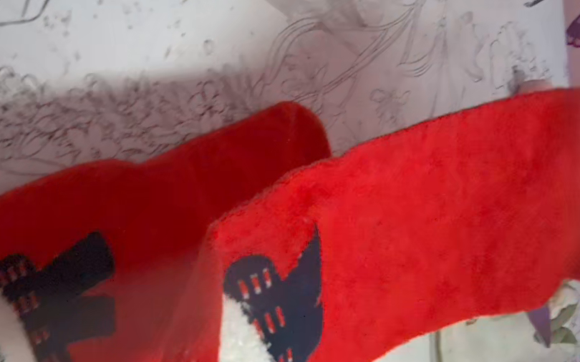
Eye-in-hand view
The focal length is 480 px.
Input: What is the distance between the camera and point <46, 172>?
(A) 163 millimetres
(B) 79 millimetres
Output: (A) 163 millimetres
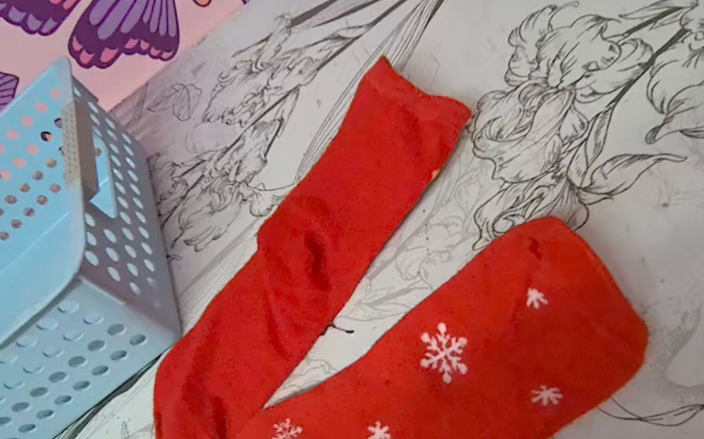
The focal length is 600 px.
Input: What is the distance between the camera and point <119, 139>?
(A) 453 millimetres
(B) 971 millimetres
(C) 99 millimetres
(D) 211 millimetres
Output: (A) 453 millimetres
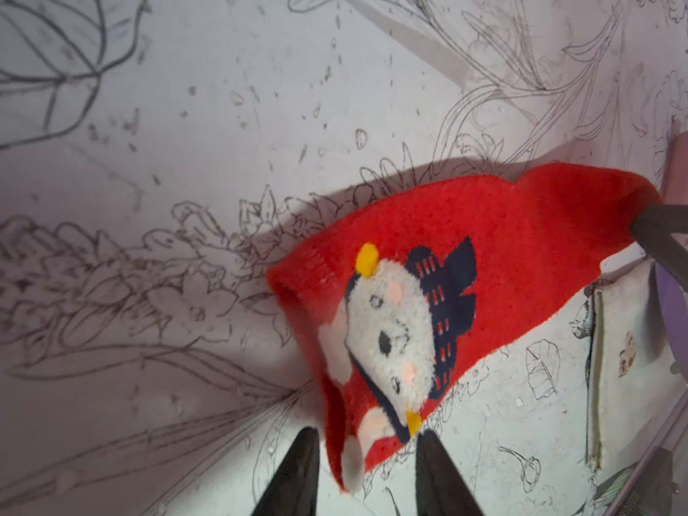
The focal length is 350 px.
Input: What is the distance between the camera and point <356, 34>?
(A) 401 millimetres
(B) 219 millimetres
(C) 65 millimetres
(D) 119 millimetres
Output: (D) 119 millimetres
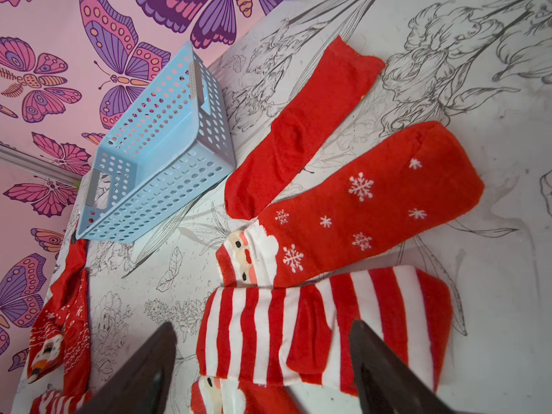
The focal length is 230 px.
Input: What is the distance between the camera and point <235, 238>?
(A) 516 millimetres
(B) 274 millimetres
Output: (B) 274 millimetres
